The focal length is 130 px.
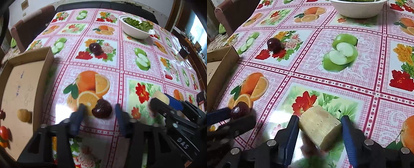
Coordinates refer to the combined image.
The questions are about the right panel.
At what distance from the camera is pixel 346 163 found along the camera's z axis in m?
0.10

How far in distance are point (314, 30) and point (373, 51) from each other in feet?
0.41

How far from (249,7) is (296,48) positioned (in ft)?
4.56

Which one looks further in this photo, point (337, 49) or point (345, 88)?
point (337, 49)

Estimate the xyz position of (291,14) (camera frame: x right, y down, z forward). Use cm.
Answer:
(-5.6, -19.6, 32.0)

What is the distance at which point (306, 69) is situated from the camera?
0.18 meters

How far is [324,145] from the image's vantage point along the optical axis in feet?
0.34

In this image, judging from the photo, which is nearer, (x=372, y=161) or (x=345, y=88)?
(x=372, y=161)

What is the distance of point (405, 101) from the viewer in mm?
115

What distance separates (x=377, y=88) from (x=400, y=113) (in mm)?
42

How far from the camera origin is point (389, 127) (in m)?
0.11

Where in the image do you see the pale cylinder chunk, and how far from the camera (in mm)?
[320,127], 104 mm

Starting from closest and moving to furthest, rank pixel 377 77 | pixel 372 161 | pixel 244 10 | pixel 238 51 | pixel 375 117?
pixel 372 161, pixel 375 117, pixel 377 77, pixel 238 51, pixel 244 10

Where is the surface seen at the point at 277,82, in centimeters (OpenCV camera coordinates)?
(-4.9, -0.3, 18.4)

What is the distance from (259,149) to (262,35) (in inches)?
11.51

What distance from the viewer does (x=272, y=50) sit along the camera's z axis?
8.87 inches

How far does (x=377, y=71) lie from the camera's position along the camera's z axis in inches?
5.84

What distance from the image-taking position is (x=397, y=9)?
224 mm
